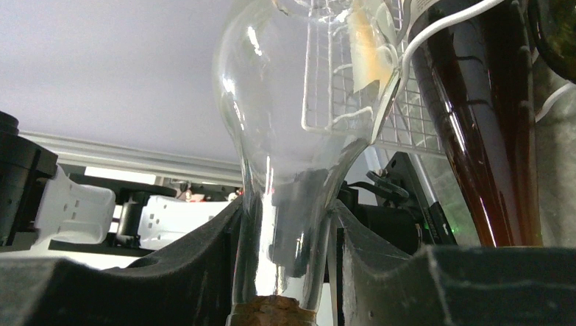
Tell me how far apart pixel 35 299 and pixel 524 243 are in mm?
200

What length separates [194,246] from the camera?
3.45 inches

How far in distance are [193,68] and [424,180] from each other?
0.360 metres

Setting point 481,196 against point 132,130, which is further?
point 132,130

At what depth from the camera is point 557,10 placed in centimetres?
13.5

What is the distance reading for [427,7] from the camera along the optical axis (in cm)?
21.6

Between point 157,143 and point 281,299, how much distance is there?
52.8cm

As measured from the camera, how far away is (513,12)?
199 millimetres

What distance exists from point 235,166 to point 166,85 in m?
0.187

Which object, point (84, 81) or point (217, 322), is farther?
point (84, 81)

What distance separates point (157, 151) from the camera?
58.8cm

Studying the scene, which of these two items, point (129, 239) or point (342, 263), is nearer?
point (342, 263)

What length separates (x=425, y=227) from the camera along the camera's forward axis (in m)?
0.289

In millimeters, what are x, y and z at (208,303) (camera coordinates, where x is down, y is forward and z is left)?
(33, 76, 19)

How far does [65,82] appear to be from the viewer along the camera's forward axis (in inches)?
19.30

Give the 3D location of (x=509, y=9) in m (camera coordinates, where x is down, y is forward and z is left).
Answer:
(-0.100, 0.199, -0.144)

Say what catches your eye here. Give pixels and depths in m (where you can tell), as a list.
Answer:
- clear glass wine bottle [287, 101]
- dark brown bottle [485, 137]: 0.185 m
- cork [268, 317]: 0.102 m

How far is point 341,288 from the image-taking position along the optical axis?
0.089 m
